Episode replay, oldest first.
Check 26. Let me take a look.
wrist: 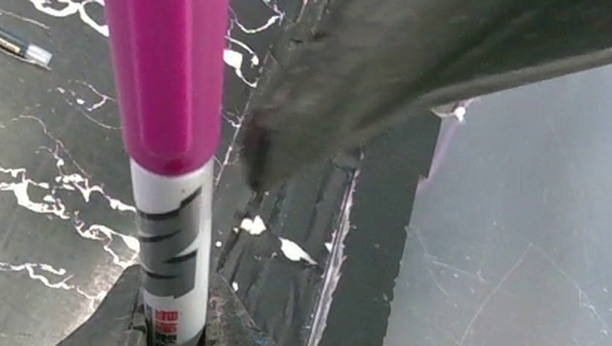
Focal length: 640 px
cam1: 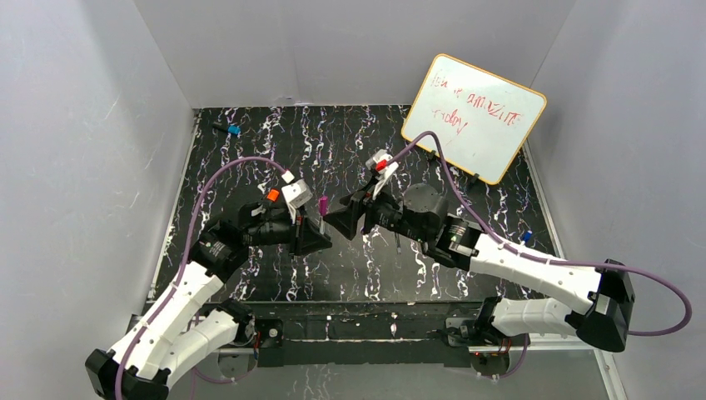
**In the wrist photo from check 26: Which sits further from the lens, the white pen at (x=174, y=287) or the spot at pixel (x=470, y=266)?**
The spot at pixel (x=470, y=266)

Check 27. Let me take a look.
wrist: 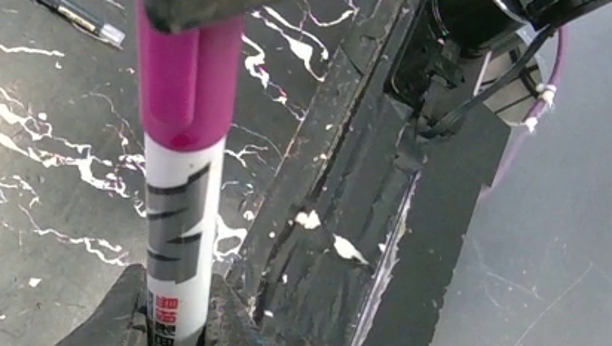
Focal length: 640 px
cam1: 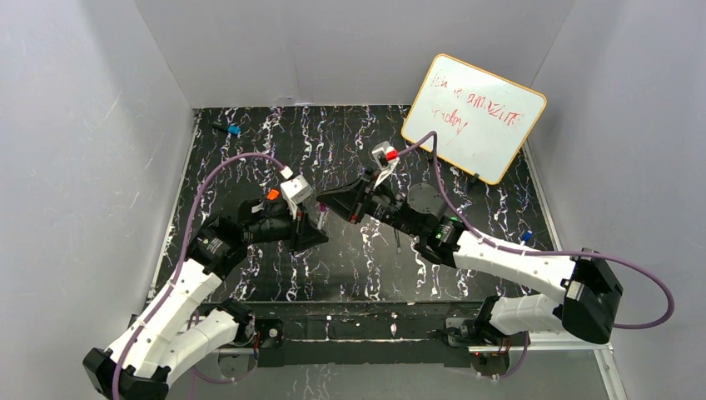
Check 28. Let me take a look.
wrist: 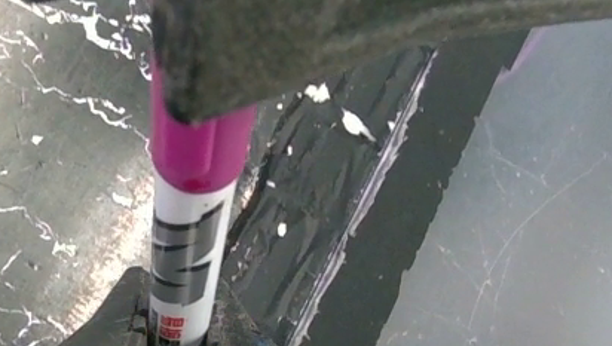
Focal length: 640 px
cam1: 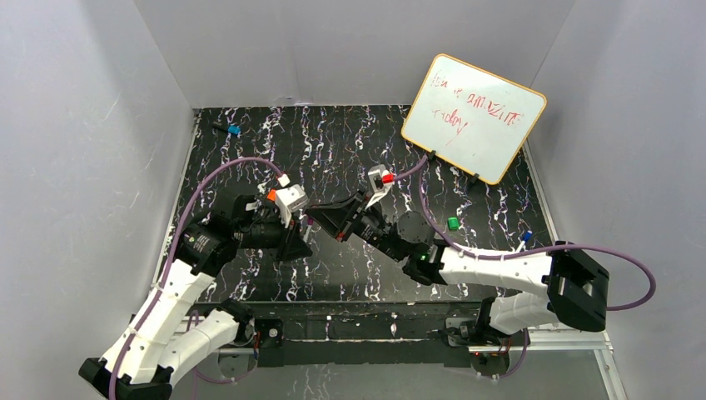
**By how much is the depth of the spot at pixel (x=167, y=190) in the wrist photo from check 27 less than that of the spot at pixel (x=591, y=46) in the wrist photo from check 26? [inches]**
0.9 in

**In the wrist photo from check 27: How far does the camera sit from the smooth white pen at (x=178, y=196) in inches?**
About 3.2 in

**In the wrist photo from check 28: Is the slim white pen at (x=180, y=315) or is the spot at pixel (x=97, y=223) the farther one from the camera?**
The spot at pixel (x=97, y=223)

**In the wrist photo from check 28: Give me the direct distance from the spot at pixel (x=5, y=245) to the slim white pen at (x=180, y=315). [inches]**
About 10.1 in

